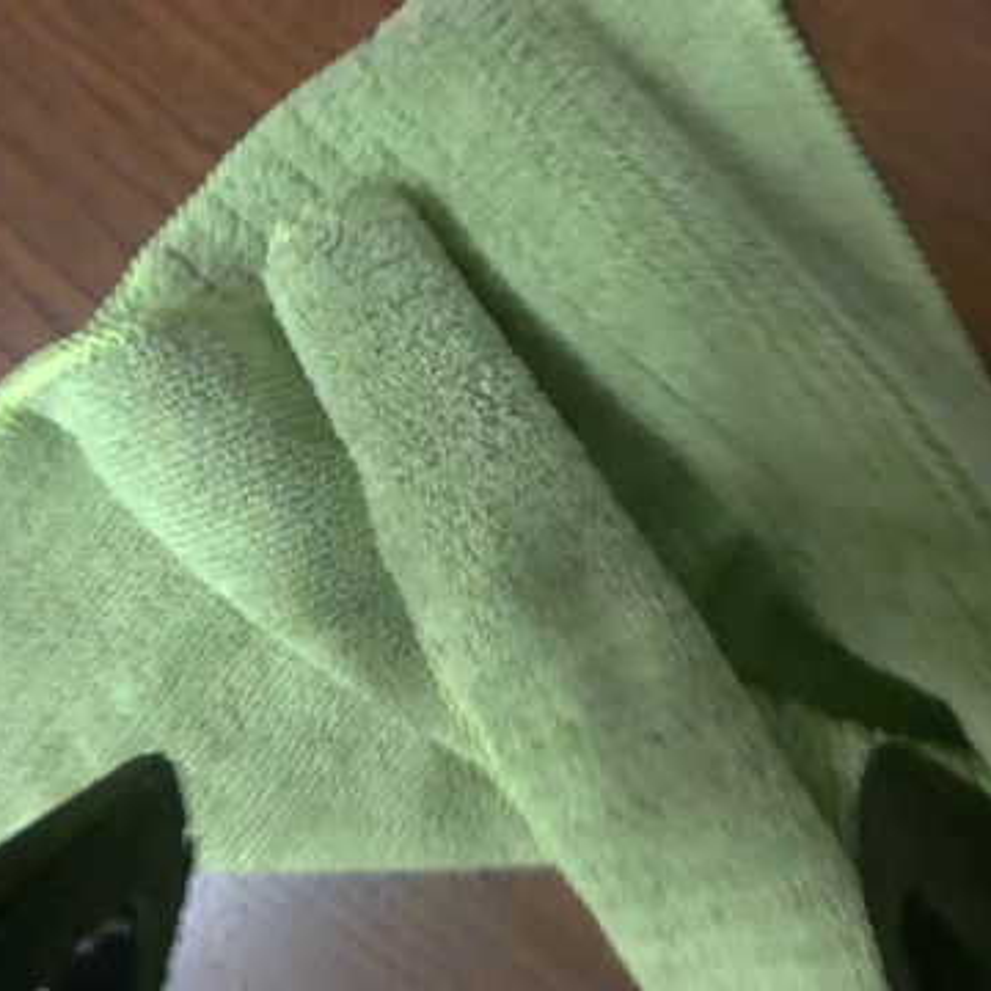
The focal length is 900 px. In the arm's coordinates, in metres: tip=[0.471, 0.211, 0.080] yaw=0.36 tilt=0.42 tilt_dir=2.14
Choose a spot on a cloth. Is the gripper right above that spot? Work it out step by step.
Cloth: at (516, 510)
Going straight down, the gripper lands at: (531, 708)
Offset right in the picture ≈ -0.003 m
Offset up in the picture ≈ 0.031 m
Picture right, in the arm's axes = (cos(yaw), sin(yaw)) = (cos(0.36), sin(0.36)) = (0.936, 0.352)
Picture up, in the arm's axes = (-sin(yaw), cos(yaw)) = (-0.352, 0.936)
Move = offset right × picture right + offset up × picture up = -0.003 × (0.936, 0.352) + 0.031 × (-0.352, 0.936) = (-0.014, 0.028) m
Target = tip + move = (0.471, 0.211) + (-0.014, 0.028) = (0.457, 0.239) m
Distance to move = √((-0.014)² + 0.028²) = 0.031 m
Lined up (within 0.02 m)? 0.031 ≥ 0.02, so no
